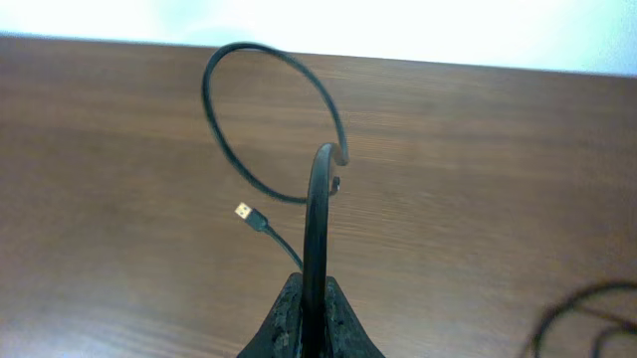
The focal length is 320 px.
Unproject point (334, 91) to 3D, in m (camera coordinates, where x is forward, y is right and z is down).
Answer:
(0.440, 0.026, -0.116)

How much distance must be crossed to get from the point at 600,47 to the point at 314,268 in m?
0.464

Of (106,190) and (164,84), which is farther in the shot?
(164,84)

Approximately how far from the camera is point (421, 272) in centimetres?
37.2

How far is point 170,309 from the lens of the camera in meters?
0.394

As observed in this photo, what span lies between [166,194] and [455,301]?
0.382m

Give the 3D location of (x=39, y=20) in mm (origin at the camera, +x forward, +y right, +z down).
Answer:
(488, -420, -239)

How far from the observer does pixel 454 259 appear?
1.219 ft

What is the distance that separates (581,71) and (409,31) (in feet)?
0.758

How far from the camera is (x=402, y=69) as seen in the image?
0.437m

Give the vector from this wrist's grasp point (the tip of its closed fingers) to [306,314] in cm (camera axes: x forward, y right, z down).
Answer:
(-2.1, -0.2, -0.3)

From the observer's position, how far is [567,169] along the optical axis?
382mm

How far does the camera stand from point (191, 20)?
0.432 m

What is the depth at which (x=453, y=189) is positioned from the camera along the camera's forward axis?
391 mm

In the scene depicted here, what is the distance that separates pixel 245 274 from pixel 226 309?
46 millimetres

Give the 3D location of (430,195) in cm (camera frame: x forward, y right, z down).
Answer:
(39.2, 13.9, 2.2)

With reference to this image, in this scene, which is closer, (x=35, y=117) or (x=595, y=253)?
(x=595, y=253)

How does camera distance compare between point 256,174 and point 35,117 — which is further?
point 35,117

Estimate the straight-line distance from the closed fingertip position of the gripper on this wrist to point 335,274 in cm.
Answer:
29.9

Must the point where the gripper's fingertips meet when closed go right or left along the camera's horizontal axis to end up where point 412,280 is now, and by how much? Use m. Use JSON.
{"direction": "right", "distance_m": 0.111}

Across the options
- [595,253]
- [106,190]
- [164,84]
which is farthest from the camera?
[164,84]

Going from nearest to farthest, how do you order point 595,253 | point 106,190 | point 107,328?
point 595,253, point 107,328, point 106,190

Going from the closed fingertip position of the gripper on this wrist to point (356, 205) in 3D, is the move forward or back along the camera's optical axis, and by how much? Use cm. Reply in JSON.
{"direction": "forward", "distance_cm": 30.4}

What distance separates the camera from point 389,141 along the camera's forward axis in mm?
414

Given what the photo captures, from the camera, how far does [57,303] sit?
0.412m

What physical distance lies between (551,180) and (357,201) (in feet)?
0.758

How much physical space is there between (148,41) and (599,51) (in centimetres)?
60.3
